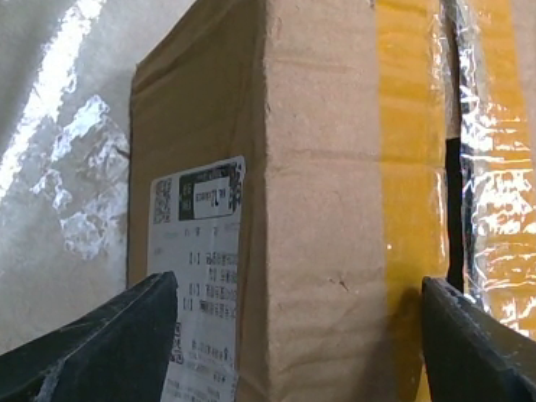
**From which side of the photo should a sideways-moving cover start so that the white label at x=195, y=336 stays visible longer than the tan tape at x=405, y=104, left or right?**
right

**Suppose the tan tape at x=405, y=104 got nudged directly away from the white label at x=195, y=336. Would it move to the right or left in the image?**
right

